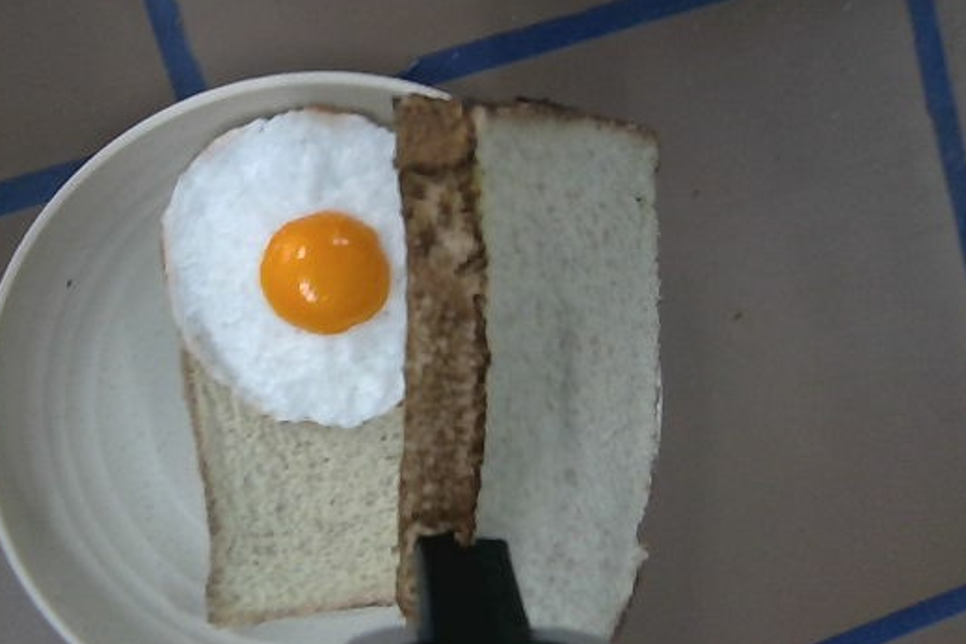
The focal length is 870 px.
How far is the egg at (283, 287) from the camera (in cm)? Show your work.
Actual size ≈ 8.8 cm
Edge pixels: (283, 112), (283, 419)
Size in the image = 419 - 112 = 307 px
Depth = focal length * actual size / size in the image = 870 * 8.8 / 307 = 24.9 cm
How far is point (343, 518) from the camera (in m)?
0.260
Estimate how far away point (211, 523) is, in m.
0.256
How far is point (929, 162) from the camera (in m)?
0.300
